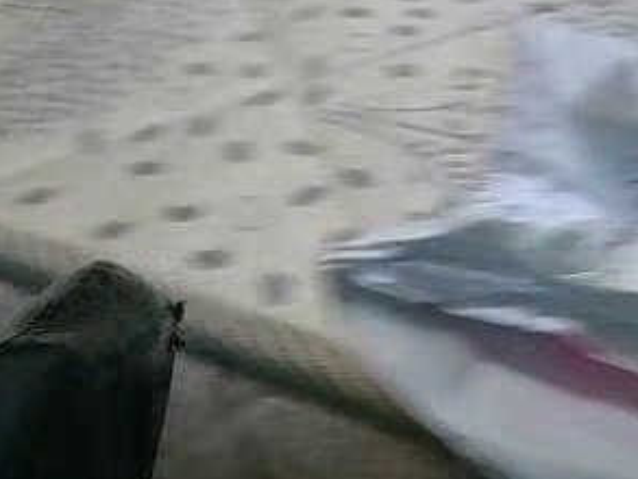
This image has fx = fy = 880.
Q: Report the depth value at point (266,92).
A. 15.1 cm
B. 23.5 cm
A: B. 23.5 cm
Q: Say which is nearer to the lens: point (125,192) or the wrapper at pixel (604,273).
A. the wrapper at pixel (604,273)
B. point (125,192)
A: A. the wrapper at pixel (604,273)
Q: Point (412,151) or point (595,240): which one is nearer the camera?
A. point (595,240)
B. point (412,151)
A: A. point (595,240)
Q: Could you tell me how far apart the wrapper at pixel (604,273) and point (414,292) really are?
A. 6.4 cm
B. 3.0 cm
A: B. 3.0 cm
